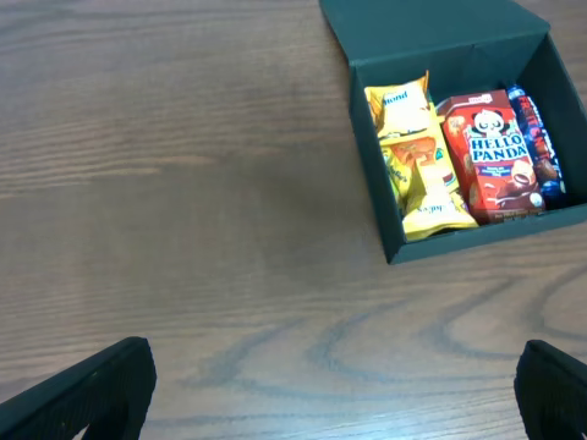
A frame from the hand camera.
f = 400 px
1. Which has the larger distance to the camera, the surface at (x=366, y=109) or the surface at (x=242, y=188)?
surface at (x=242, y=188)
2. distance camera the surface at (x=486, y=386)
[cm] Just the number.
34.4
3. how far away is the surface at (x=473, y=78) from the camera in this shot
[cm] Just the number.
40.7
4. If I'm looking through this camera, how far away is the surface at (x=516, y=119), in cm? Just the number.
38.9
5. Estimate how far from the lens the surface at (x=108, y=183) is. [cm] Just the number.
44.7
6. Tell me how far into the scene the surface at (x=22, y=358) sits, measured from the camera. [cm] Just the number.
40.1
